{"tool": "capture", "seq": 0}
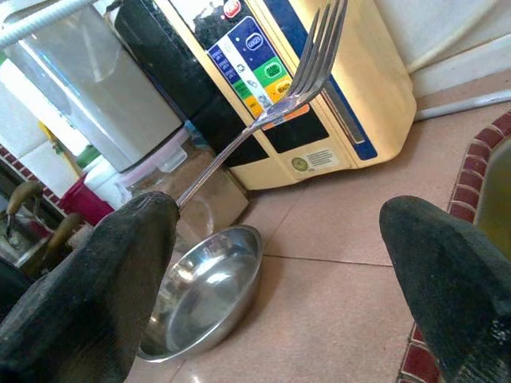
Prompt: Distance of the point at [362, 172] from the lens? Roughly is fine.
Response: 14 in.

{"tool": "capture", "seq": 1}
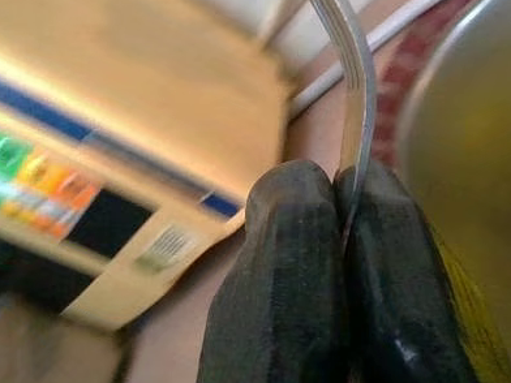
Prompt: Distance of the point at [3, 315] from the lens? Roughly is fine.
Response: About 15 in.

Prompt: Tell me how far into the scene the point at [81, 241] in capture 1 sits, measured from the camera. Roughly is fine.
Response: Depth: 13 in.

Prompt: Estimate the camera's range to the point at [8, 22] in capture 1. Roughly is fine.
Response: Its depth is about 10 in.

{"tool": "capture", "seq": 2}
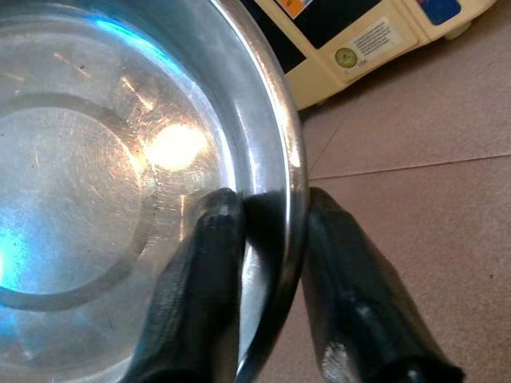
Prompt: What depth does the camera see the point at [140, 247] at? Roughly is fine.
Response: It's about 4 in away.

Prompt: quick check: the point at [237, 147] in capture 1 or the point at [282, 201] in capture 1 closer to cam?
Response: It looks like the point at [282, 201] in capture 1 is nearer.

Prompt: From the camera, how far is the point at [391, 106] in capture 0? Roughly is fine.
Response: Somewhere near 12 in.

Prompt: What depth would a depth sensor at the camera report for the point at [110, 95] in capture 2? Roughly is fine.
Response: 5 in, roughly.

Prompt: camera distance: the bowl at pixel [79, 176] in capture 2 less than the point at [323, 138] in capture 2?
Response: yes

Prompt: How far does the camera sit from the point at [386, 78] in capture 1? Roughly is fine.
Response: Around 11 in.

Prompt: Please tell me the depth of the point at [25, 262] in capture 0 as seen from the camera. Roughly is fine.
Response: Estimated at 17 in.

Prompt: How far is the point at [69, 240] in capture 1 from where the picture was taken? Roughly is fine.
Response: Looks like 13 in.

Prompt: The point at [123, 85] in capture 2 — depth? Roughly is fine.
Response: About 5 in from the camera.

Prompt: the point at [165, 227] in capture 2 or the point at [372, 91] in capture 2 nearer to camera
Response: The nearer one is the point at [165, 227] in capture 2.

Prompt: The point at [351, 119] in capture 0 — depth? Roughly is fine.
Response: Approximately 11 in.

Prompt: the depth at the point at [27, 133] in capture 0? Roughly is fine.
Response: The point at [27, 133] in capture 0 sits about 23 in away.

